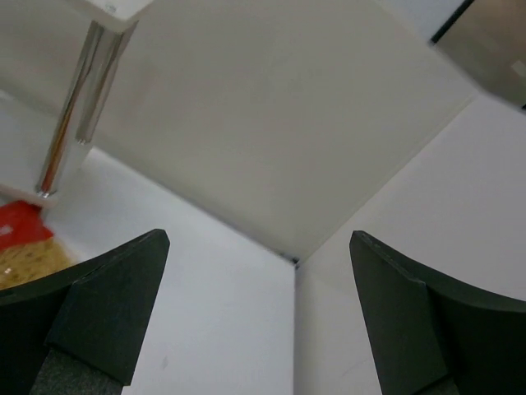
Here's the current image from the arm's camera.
the silver shelf leg near (104, 45) fingertip range (inches)	13.1
